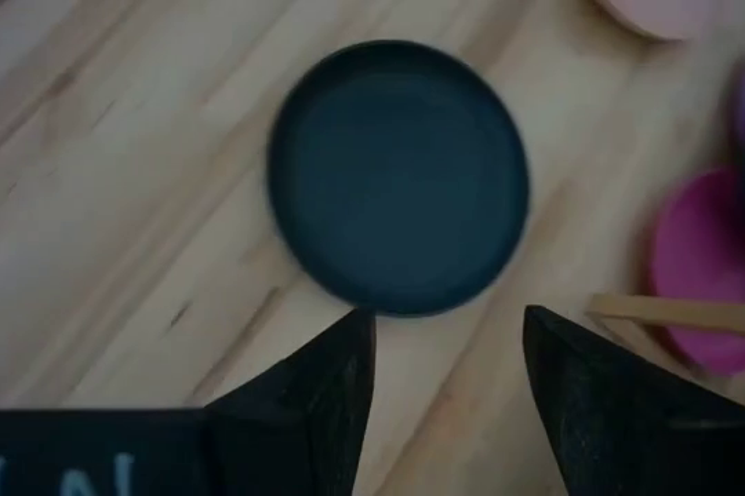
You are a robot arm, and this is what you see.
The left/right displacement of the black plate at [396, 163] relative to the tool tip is 2.6 centimeters left.
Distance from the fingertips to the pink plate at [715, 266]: 44.4 centimeters.
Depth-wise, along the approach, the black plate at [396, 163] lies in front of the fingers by 24.1 centimeters.
